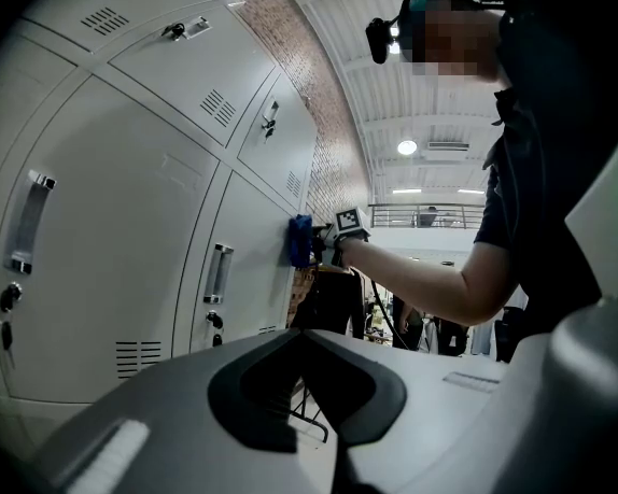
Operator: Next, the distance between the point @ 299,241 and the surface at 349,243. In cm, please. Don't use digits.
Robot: Fifteen centimetres.
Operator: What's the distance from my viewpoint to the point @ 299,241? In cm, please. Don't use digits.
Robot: Forty-eight centimetres.
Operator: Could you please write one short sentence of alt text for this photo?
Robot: A person in a dark short-sleeved top reaches out beside a row of metal cabinets, seen past a gripper's dark jaws.
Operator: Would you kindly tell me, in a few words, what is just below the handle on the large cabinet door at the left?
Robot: A lock with keys
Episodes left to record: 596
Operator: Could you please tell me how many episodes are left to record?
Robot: There are 596 episodes left to record.
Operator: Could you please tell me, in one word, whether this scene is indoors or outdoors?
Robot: Indoors
